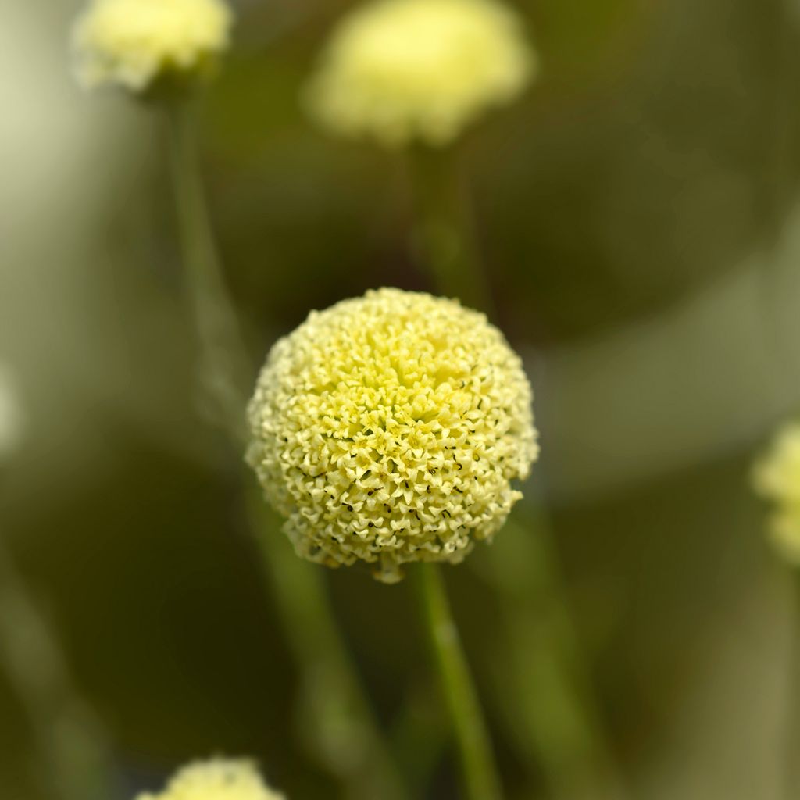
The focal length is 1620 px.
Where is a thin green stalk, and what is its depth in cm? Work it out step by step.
Position in the image: (207, 284)
Endpoints: (173, 101), (236, 440)
Span in the image = √((236 − 173)² + (440 − 101)²) = 345 px
True span ≈ 2.1 cm
Distance = focal length × true span ÷ span in the image = 1620 × 2.1 ÷ 345 = 9.9 cm
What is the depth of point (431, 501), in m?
0.08
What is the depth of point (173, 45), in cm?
9.8
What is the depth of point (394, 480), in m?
0.08
